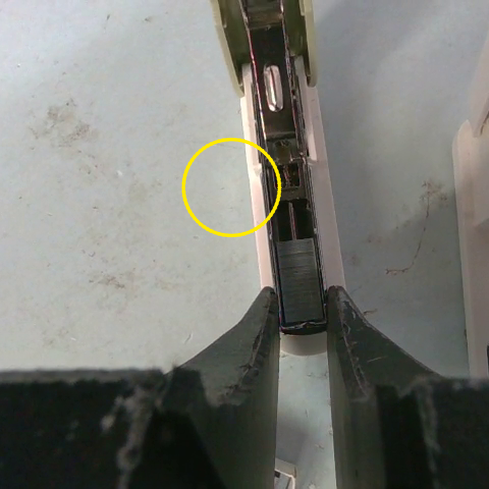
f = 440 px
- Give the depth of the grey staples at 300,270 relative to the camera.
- 5.4 in or so.
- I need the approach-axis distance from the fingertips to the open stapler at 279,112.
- 1.4 in more.
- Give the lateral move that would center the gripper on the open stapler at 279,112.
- My estimate is 0.3 in to the left.
